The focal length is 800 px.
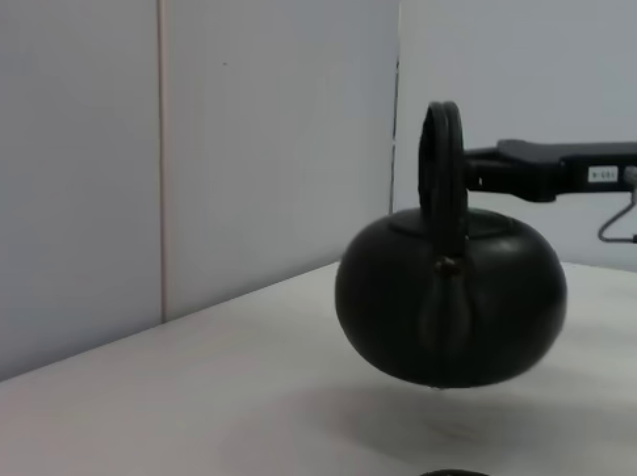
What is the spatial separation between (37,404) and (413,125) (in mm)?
571

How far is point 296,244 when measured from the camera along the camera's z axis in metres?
0.799

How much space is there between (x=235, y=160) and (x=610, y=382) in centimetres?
35.2

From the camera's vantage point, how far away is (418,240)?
398 mm

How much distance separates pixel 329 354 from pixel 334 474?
17.2 centimetres

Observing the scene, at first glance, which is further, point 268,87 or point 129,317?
point 268,87

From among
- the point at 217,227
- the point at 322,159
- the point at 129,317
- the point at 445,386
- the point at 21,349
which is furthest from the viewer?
the point at 322,159

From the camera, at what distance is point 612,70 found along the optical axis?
0.816m

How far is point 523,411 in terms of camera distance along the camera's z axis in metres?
0.493

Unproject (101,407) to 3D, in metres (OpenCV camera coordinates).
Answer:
(-0.131, 0.103, 0.492)

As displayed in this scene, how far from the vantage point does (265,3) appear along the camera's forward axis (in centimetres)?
70.2

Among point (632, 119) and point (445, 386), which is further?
point (632, 119)

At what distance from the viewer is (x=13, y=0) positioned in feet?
1.623

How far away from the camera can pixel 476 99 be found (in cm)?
89.2

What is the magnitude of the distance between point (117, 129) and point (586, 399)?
0.370 m

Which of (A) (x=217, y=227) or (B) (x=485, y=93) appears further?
(B) (x=485, y=93)

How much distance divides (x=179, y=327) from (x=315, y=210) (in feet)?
0.756

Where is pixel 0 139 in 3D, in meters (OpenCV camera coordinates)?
(-0.196, -0.061, 0.502)

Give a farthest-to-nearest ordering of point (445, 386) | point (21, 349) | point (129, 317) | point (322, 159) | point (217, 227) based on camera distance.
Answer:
point (322, 159)
point (217, 227)
point (129, 317)
point (21, 349)
point (445, 386)

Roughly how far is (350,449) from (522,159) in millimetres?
184

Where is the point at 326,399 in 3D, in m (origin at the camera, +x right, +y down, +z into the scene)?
(0.005, 0.102, 0.507)

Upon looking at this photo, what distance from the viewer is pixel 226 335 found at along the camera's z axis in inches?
24.52

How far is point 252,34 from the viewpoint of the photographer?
0.692 m
